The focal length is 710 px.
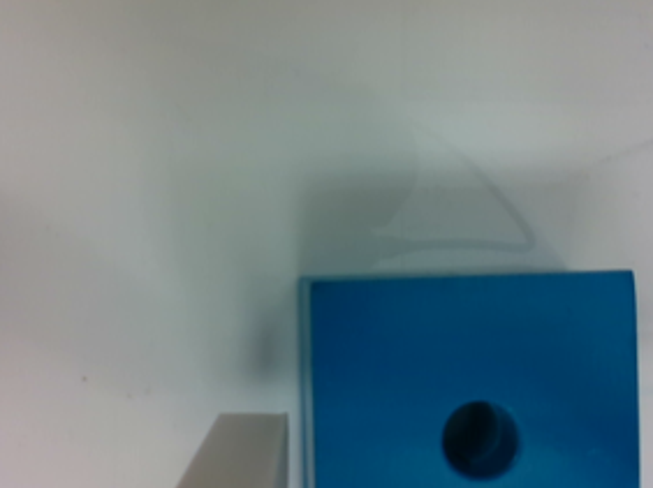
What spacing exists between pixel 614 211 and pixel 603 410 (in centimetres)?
5.5

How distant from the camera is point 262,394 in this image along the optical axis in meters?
0.173

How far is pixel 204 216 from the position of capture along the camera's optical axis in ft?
0.558

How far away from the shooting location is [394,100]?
0.576 ft

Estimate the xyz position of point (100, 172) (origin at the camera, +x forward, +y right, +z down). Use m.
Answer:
(0.167, -0.053, -0.017)

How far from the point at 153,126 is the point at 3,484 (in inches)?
3.56

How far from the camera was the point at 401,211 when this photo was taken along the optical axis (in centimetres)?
17.6

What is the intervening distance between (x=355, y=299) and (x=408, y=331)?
0.043 ft

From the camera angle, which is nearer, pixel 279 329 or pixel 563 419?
pixel 563 419

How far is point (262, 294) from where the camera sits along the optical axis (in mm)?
172

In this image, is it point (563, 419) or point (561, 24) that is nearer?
point (563, 419)

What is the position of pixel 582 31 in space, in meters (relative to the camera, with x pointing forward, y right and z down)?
(0.181, 0.065, -0.054)

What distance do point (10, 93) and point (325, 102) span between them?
7.3 centimetres

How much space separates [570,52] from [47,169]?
5.16 inches

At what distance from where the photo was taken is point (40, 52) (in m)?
0.165

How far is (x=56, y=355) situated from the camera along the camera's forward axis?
0.545 feet

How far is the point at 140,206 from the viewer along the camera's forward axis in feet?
0.552

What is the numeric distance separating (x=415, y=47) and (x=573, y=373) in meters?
0.085

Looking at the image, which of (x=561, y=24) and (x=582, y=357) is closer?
(x=582, y=357)

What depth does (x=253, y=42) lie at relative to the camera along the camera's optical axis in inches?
6.74

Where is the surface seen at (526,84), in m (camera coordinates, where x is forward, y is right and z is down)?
(0.180, 0.050, -0.040)
